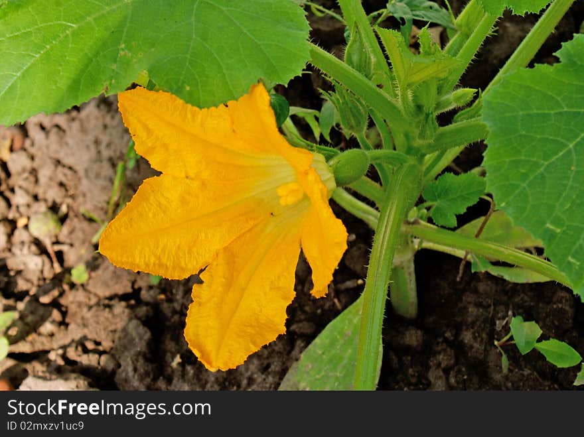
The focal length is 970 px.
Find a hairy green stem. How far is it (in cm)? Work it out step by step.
Position in the image: (382, 270)
Endpoints: (358, 389), (408, 162)
Size in the image = sqrt((408 - 358)^2 + (389 - 162)^2) = 232 px
Real size ≈ 12.0 cm
Distance from the camera = focal length * real size / size in the image = 970 * 12.0 / 232 = 50.2 cm
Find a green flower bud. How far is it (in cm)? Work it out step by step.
Position in the image: (358, 54)
Endpoints: (350, 32), (369, 77)
Size in the image = sqrt((369 - 350)^2 + (77 - 32)^2) = 49 px
Real size ≈ 2.5 cm
Distance from the camera = focal length * real size / size in the image = 970 * 2.5 / 49 = 49.5 cm
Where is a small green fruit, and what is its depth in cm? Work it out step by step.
Position in the image: (350, 166)
Endpoints: (334, 177), (366, 154)
Size in the image = sqrt((366 - 334)^2 + (177 - 154)^2) = 39 px
Real size ≈ 1.9 cm
Distance from the camera = focal length * real size / size in the image = 970 * 1.9 / 39 = 47.3 cm
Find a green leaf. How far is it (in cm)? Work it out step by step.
Position in the image: (330, 355)
Endpoints: (302, 388), (362, 297)
Size in the image = sqrt((362 - 302)^2 + (388 - 297)^2) = 109 px
Real size ≈ 7.0 cm
Distance from the camera = focal length * real size / size in the image = 970 * 7.0 / 109 = 62.3 cm
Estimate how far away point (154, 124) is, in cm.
46.1
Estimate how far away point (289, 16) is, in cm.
45.2
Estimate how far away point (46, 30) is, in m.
0.461
